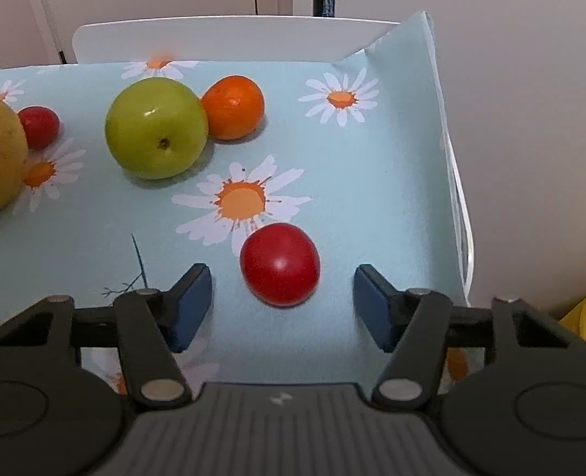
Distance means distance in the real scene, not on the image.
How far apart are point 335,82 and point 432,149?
113 mm

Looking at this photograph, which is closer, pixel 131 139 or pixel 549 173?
pixel 131 139

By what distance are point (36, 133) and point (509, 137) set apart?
45.8 cm

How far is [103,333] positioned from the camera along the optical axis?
0.090 m

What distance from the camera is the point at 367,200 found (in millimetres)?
202

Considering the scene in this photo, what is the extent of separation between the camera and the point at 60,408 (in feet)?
0.166

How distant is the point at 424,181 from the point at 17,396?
7.01 inches

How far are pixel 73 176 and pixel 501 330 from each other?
0.231 meters

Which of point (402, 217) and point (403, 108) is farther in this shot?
point (403, 108)

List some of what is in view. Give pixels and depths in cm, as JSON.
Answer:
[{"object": "small orange", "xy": [231, 107], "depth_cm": 21.2}, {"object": "glossy red tomato", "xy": [280, 264], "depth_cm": 15.5}]

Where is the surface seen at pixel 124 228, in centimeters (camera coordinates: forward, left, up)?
(19.5, 8.5, 0.3)

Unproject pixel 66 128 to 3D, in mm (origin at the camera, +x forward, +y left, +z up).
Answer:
(243, 158, 71)

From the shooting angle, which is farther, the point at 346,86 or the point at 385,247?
the point at 346,86

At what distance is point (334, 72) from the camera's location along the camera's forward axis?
0.882 feet

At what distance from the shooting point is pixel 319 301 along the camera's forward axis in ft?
0.563

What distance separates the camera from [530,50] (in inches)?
12.35

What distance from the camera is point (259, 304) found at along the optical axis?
6.74 inches

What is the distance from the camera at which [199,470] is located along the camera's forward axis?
4.5 cm
